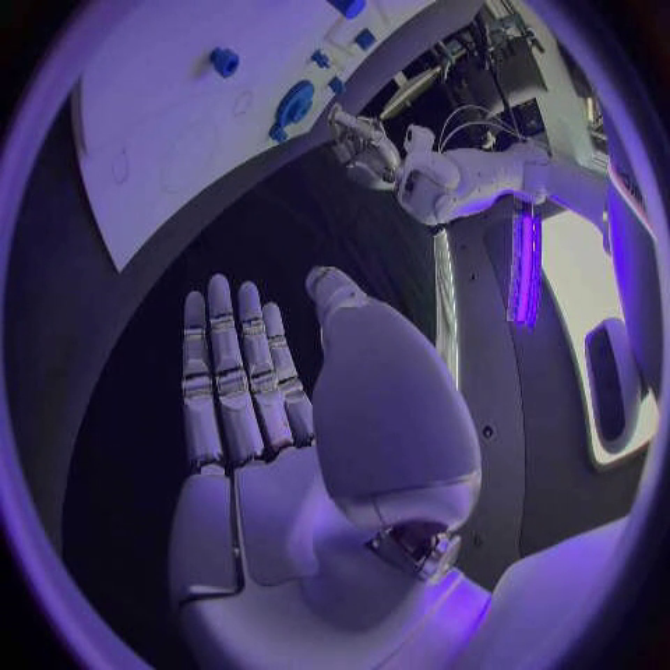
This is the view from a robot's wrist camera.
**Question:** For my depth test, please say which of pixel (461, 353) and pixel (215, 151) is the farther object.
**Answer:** pixel (461, 353)

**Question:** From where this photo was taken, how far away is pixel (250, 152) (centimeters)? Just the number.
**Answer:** 19.8

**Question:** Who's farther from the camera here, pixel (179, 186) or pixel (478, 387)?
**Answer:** pixel (478, 387)

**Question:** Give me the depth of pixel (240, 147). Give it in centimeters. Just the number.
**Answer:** 16.8

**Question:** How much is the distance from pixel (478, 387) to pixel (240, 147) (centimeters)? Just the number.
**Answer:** 203.4

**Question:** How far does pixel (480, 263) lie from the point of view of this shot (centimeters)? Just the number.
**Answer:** 187.0

